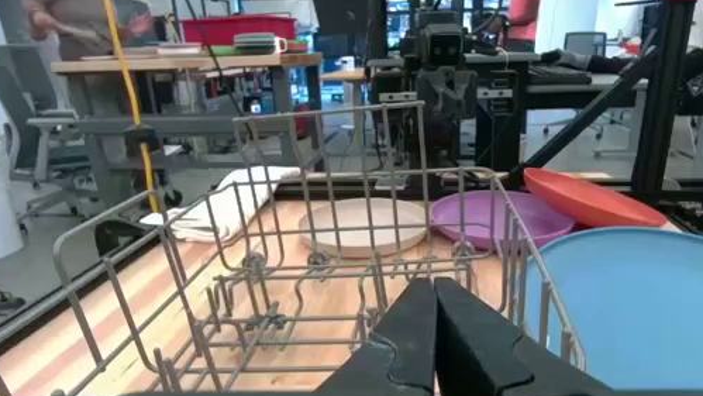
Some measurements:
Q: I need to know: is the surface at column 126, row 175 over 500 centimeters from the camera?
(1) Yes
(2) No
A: 2
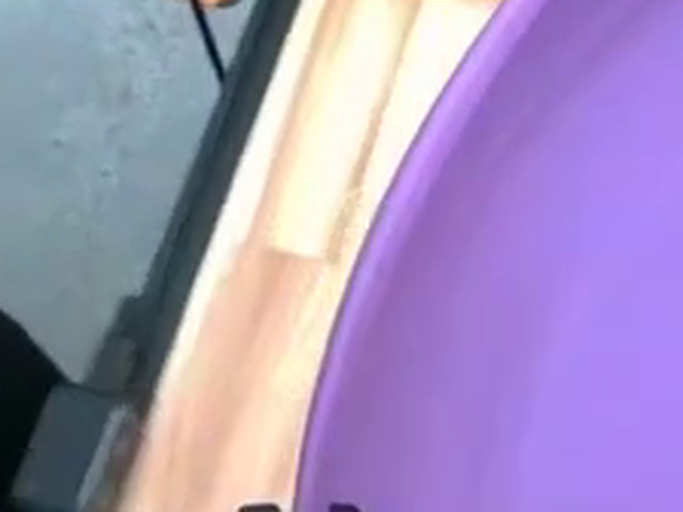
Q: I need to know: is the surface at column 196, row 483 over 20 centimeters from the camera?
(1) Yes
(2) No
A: 1
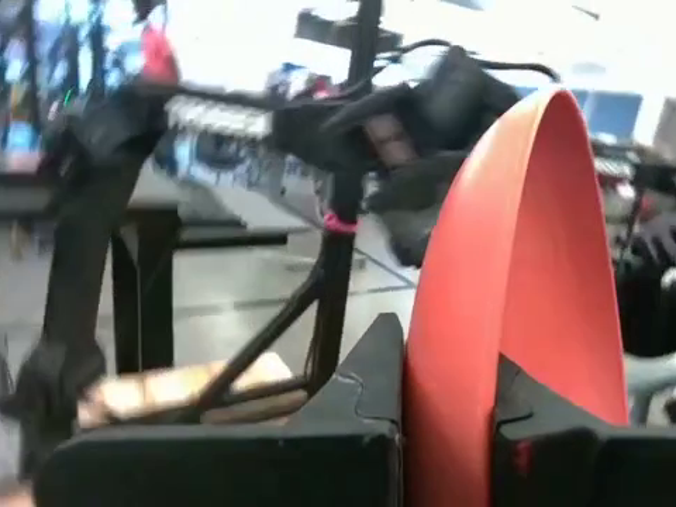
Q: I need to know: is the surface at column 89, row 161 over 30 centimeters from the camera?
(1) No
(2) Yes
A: 2
